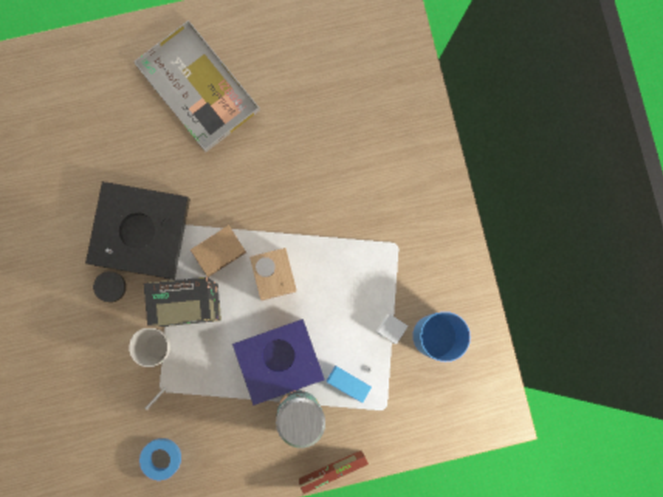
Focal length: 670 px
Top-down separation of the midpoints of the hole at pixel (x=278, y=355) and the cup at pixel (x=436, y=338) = 9.4 inches
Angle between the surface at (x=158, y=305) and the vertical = 90 deg
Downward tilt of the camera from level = 82 deg
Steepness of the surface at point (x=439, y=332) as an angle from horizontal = 0 deg
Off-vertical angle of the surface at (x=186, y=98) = 90 deg
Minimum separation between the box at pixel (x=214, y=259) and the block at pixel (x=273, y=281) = 0.5 inches
